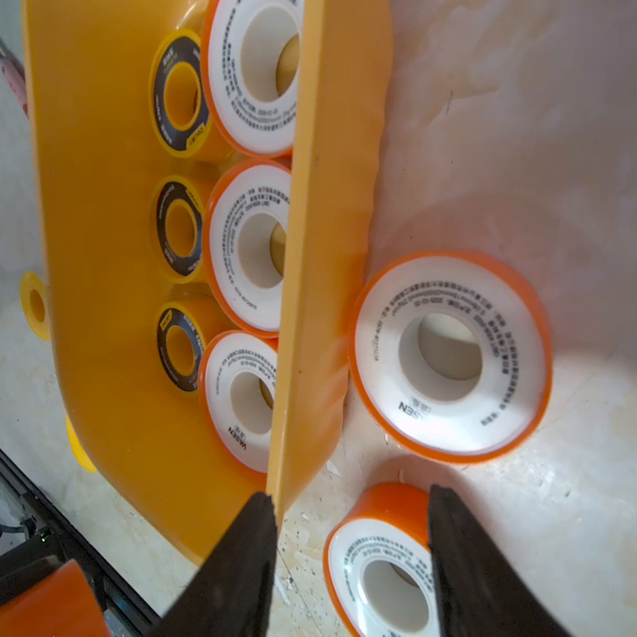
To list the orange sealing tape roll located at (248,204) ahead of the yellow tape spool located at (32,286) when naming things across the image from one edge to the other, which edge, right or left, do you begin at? Right.
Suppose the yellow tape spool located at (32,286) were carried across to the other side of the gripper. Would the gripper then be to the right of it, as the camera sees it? No.
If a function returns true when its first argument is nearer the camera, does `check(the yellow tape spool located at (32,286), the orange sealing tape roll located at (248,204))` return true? No.
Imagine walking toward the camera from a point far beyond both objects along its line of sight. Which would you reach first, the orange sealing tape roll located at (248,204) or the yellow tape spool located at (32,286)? The yellow tape spool.
